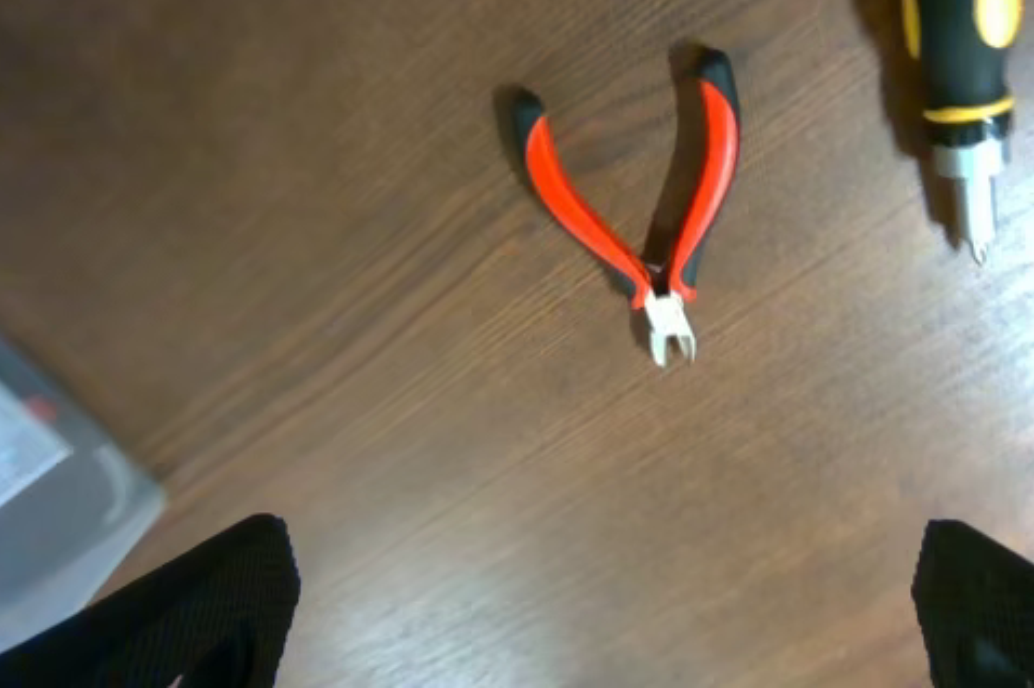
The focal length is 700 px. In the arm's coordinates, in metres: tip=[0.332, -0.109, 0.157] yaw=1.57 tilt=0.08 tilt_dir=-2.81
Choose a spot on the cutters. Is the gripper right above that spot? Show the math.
Cutters: pixel (658, 275)
Where the gripper would land: (618, 236)
Error right in the image ≈ 0.015 m
Error up in the image ≈ -0.015 m
Image right, in the arm's axes = (cos(yaw), sin(yaw)) = (cos(1.57), sin(1.57)) = (0.001, 1.000)
Image up, in the arm's axes = (-sin(yaw), cos(yaw)) = (-1.000, 0.001)
Move = error right × image right + error up × image up = 0.015 × (0.001, 1.000) + (-0.015) × (-1.000, 0.001) = (0.015, 0.015) m
New position = tip + move = (0.332, -0.109) + (0.015, 0.015) = (0.347, -0.094) m
Length of the move = √(0.015² + 0.015²) = 0.021 m
Lined up (within 0.02 m)? 0.021 ≥ 0.02, so no
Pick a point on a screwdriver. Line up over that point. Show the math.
Screwdriver: pixel (961, 18)
Where the gripper would land: (618, 236)
Error right in the image ≈ 0.097 m
Error up in the image ≈ 0.071 m
Image right, in the arm's axes = (cos(yaw), sin(yaw)) = (cos(1.57), sin(1.57)) = (0.001, 1.000)
Image up, in the arm's axes = (-sin(yaw), cos(yaw)) = (-1.000, 0.001)
Move = error right × image right + error up × image up = 0.097 × (0.001, 1.000) + 0.071 × (-1.000, 0.001) = (-0.071, 0.097) m
New position = tip + move = (0.332, -0.109) + (-0.071, 0.097) = (0.261, -0.012) m
Length of the move = √((-0.071)² + 0.097²) = 0.120 m
Lined up before the move (within 0.02 m)? 0.120 ≥ 0.02, so no
